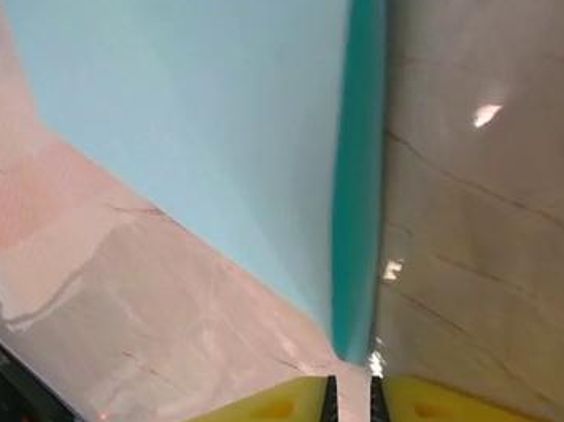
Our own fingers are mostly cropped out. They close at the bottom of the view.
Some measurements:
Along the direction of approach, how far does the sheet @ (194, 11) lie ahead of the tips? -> Approx. 1.4 cm.
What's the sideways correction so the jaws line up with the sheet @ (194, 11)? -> It's 2.1 cm left.
